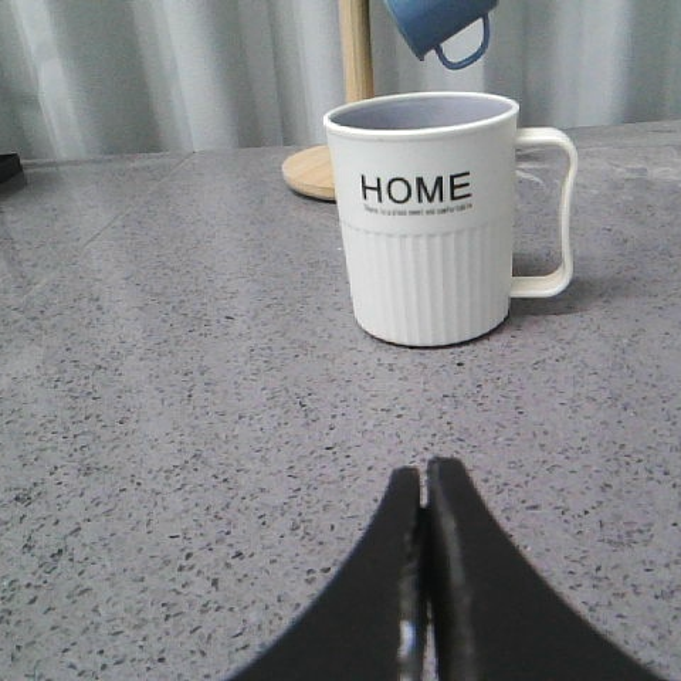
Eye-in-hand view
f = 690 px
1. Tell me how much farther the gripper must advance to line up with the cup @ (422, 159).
About 0.161m
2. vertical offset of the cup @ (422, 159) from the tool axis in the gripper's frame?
Up 0.039m
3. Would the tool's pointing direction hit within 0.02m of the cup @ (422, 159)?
Nope
